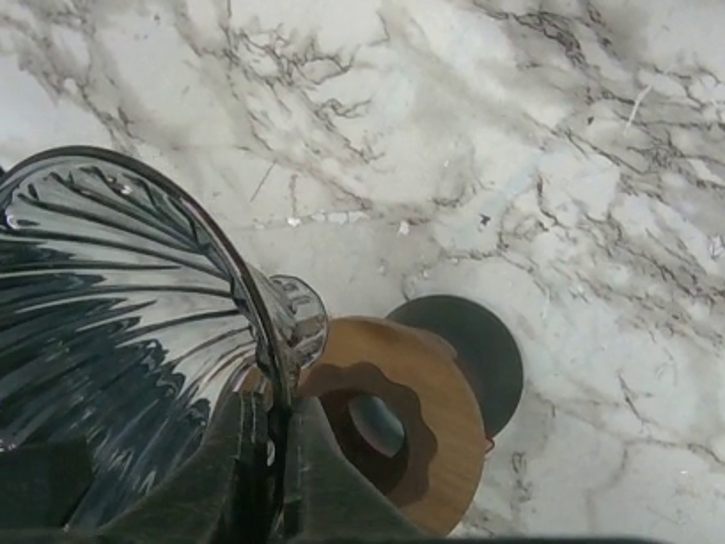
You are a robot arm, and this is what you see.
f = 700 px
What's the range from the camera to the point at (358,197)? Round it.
About 0.42 m from the camera.
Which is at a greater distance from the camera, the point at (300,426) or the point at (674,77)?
The more distant is the point at (674,77).
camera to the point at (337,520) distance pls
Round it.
0.08 m, roughly.
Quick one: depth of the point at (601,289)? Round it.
Estimated at 0.38 m.
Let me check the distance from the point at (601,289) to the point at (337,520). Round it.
Roughly 0.33 m.
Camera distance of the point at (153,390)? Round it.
It's roughly 0.19 m from the lens.
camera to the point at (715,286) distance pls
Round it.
Roughly 0.36 m.
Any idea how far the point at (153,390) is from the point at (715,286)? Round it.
Close to 0.29 m.
